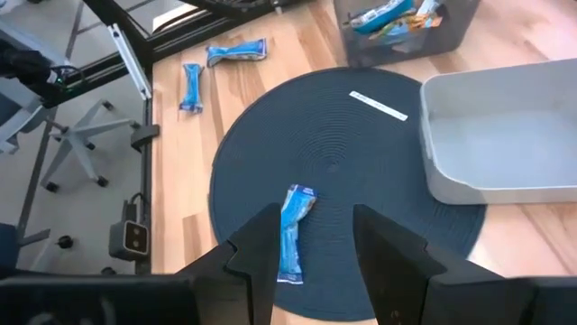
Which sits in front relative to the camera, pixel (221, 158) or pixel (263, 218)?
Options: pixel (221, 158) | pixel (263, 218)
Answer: pixel (263, 218)
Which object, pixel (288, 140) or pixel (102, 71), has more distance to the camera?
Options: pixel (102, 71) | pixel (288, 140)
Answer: pixel (102, 71)
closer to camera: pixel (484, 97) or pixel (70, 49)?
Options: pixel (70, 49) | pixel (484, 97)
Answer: pixel (484, 97)
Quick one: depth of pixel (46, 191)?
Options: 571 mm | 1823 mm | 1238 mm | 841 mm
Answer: 1823 mm
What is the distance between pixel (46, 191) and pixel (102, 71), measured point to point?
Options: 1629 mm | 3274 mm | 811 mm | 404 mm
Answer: 1629 mm
